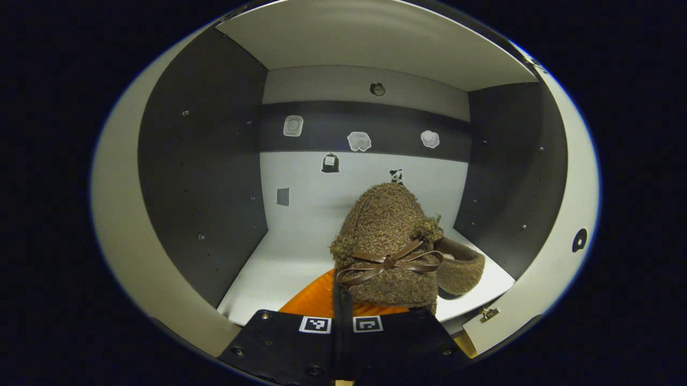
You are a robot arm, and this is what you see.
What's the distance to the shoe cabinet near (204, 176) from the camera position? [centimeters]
about 15.9 centimeters

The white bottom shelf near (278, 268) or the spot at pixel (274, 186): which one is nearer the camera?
the white bottom shelf near (278, 268)

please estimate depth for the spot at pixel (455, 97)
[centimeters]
about 28.6 centimeters

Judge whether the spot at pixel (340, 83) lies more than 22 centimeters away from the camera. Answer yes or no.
yes

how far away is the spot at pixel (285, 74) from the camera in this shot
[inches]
about 10.2 inches

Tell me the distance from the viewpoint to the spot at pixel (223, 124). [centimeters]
about 17.8 centimeters

